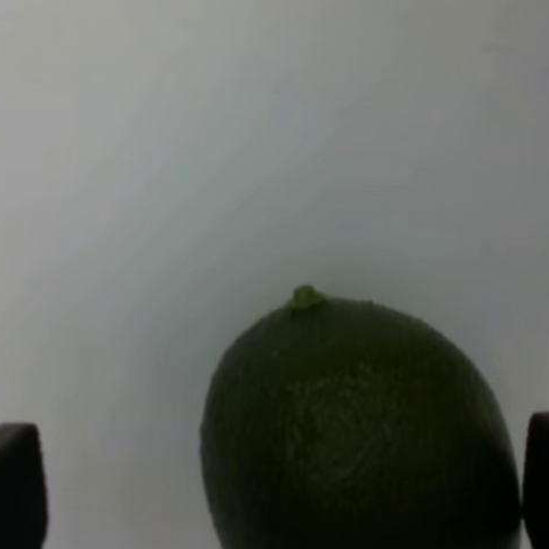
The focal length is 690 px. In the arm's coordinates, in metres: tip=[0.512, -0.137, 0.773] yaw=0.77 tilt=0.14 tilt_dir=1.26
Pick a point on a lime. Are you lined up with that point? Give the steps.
Lime: pixel (355, 424)
Going straight down, the gripper lands at: (289, 456)
Offset right in the picture ≈ 0.008 m
Offset up in the picture ≈ 0.014 m
Picture right, in the arm's axes = (cos(yaw), sin(yaw)) = (cos(0.77), sin(0.77)) = (0.718, 0.696)
Picture up, in the arm's axes = (-sin(yaw), cos(yaw)) = (-0.696, 0.718)
Move = offset right * picture right + offset up * picture up = 0.008 * (0.718, 0.696) + 0.014 * (-0.696, 0.718) = (-0.004, 0.016) m
New position = tip + move = (0.512, -0.137) + (-0.004, 0.016) = (0.508, -0.121) m
Distance to move = sqrt((-0.004)^2 + 0.016^2) = 0.016 m
Lined up (within 0.02 m)? 0.016 < 0.02, so yes
